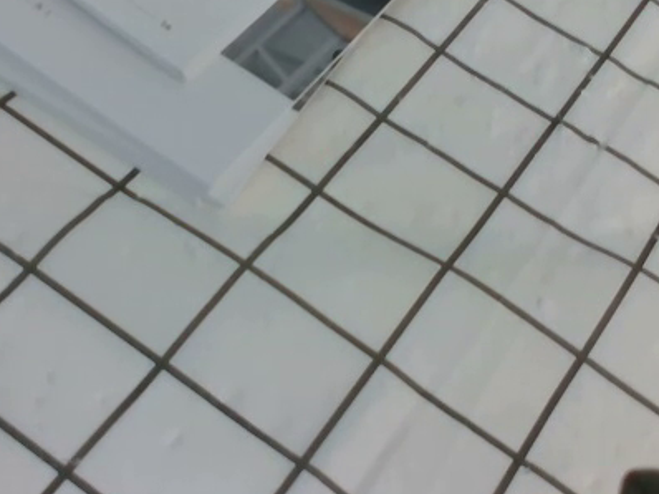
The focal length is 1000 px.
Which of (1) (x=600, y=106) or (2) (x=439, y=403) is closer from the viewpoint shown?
(2) (x=439, y=403)

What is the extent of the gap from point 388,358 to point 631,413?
7.4 cm

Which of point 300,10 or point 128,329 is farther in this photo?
point 300,10

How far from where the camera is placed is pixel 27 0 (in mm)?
328

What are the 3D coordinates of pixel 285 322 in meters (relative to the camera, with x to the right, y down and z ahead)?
(-0.013, 0.022, 0.292)

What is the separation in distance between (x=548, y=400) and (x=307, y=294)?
0.253 ft

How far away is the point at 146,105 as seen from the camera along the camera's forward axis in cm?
31.8

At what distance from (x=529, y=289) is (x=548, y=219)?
29 millimetres

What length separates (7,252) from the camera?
286 millimetres

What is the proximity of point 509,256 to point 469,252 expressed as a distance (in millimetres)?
13

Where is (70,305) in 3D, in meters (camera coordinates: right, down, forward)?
(-0.073, 0.017, 0.282)

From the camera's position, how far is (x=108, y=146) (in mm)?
311

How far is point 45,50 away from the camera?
32.0cm

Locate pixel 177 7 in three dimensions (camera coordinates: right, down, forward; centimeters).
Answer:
(-5.1, -8.0, 33.9)

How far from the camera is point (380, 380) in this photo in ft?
0.95

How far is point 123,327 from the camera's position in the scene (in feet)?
0.92

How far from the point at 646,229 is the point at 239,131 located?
138mm

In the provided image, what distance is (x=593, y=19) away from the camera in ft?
1.27

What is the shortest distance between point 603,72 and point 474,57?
0.05 meters

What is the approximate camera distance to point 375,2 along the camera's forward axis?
0.36m
